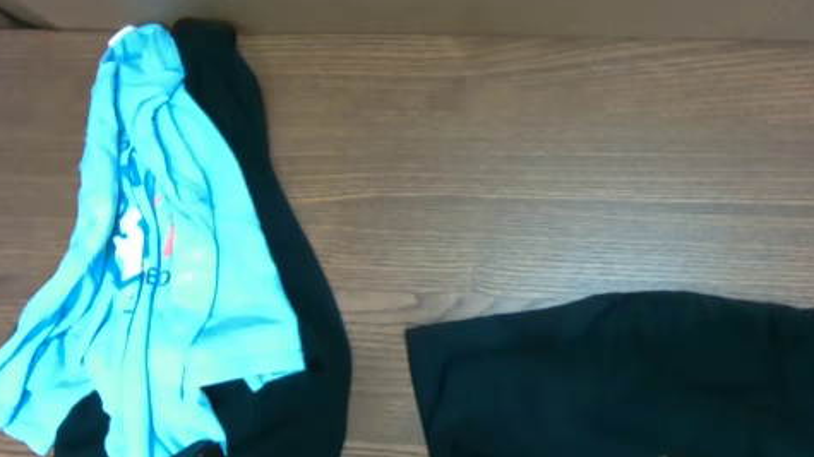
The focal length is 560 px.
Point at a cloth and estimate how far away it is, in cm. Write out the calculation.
Position in the image: (158, 319)
Opposite edges: (74, 231), (297, 327)
Apparent size = √((297 − 74)² + (327 − 231)²) = 243 px
Real size ≈ 19.8 cm
Depth = focal length × real size ÷ apparent size = 560 × 19.8 ÷ 243 = 45.6 cm
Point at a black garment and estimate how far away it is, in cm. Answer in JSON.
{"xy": [569, 391], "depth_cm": 43.3}
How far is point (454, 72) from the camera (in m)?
0.521
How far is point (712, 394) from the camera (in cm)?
43.6
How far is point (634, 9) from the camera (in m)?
0.477
